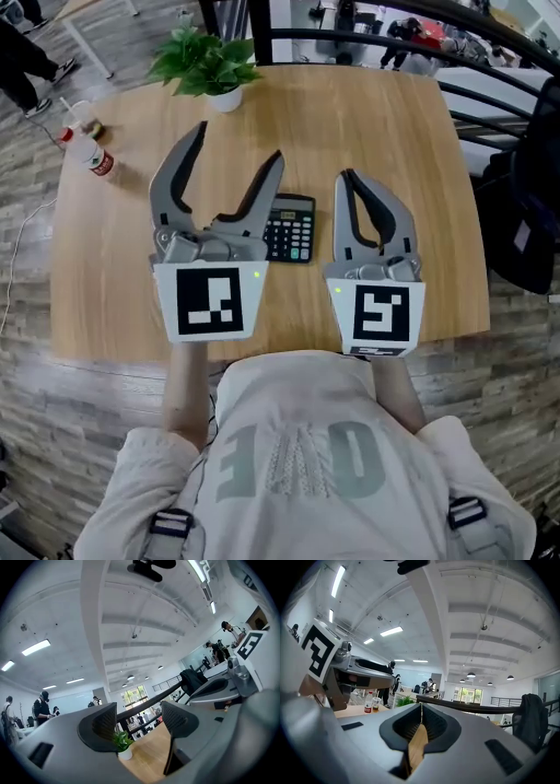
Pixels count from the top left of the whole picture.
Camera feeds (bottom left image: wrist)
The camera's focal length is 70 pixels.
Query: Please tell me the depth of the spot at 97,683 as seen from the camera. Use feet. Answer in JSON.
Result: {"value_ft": 15.9}
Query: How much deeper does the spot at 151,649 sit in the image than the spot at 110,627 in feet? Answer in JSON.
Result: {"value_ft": 10.1}
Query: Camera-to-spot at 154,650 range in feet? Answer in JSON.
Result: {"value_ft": 18.8}
